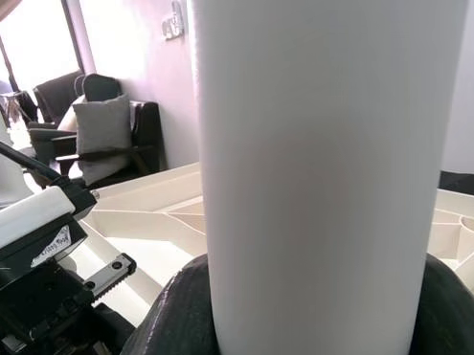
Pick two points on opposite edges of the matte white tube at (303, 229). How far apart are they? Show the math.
Physical span ≈ 3.3 cm
Opposite edges: (208, 229), (428, 229)
Span in the image = 428 - 208 = 220 px
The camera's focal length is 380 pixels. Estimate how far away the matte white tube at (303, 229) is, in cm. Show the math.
Depth = focal length · physical span / span in the image = 380 · 3.3 / 220 = 5.7 cm
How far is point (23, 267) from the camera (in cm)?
14.8
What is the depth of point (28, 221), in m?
0.15
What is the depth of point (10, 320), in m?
0.17
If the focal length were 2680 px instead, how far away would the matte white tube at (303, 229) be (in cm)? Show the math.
Depth = focal length · physical span / span in the image = 2680 · 3.3 / 220 = 40.2 cm
